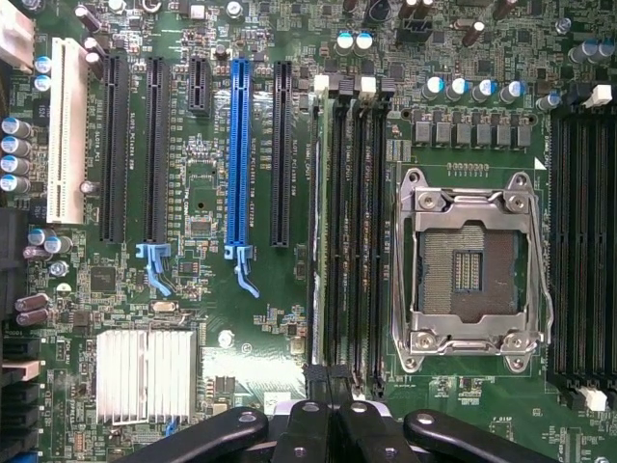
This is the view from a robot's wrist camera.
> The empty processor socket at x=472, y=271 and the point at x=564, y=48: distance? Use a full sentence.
The segment joining the empty processor socket at x=472, y=271 and the point at x=564, y=48 has a length of 128 millimetres.
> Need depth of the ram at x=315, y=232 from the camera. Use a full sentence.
The z-distance from the camera to the ram at x=315, y=232 is 189 millimetres.
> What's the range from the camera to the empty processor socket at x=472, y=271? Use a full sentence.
The empty processor socket at x=472, y=271 sits 191 millimetres from the camera.
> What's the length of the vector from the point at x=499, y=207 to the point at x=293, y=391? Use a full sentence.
Measured point to point, the point at x=499, y=207 and the point at x=293, y=391 are 139 millimetres apart.
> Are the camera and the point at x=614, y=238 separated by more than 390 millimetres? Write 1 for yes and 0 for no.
0
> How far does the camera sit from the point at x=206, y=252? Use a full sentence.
The point at x=206, y=252 is at a depth of 189 millimetres.
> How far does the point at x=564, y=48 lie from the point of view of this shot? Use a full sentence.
The scene depth at the point at x=564, y=48 is 197 millimetres.
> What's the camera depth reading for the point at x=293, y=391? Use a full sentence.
Relative to the camera, the point at x=293, y=391 sits at a depth of 189 millimetres.
